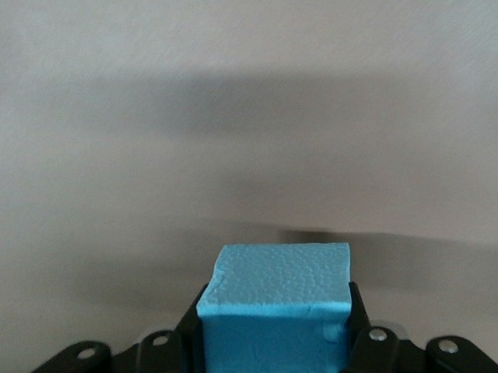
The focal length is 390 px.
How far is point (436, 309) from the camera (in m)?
0.20
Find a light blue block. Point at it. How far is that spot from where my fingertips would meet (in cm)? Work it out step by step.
Where the fingertips would meet: at (280, 299), depth ≈ 16.4 cm
Light blue block: at (276, 302), depth ≈ 12.1 cm
Forward = object depth - fingertip depth = 12.1 - 16.4 = -4.3 cm
Right of the fingertips ≈ 0.1 cm
Down from the fingertips ≈ -1.5 cm
Distance = sqrt(forward^2 + right^2 + down^2) = sqrt((-4.3)^2 + 0.1^2 + (-1.5)^2) = 4.6 cm
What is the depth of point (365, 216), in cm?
19.2
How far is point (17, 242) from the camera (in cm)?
24.3
